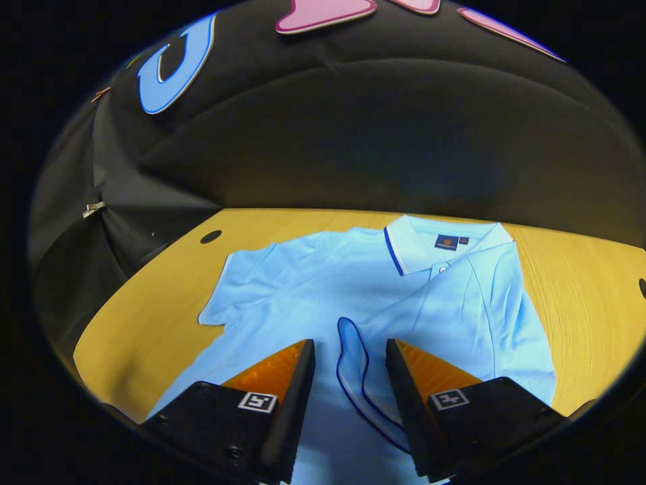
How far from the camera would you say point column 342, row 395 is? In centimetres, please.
Roughly 11.7 centimetres from the viewpoint.

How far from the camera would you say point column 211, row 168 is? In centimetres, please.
Roughly 39.3 centimetres from the viewpoint.

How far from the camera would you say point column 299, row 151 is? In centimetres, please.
Roughly 28.9 centimetres from the viewpoint.

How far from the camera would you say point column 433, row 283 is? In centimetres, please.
Roughly 18.9 centimetres from the viewpoint.

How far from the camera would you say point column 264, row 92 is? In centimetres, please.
Roughly 21.1 centimetres from the viewpoint.

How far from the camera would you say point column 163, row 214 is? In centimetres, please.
Roughly 55.1 centimetres from the viewpoint.

